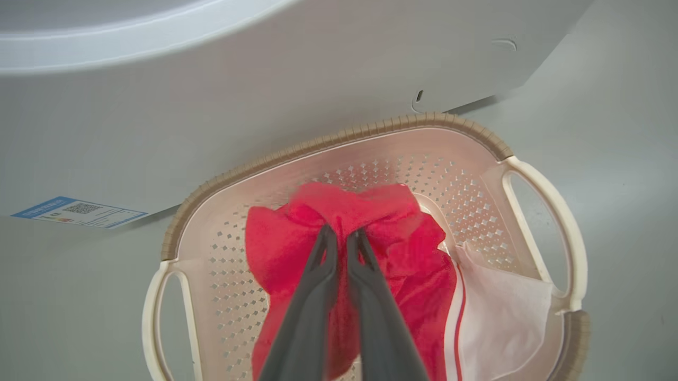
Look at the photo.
The camera sees the surface at (53, 239) at a depth of 11.3 inches.
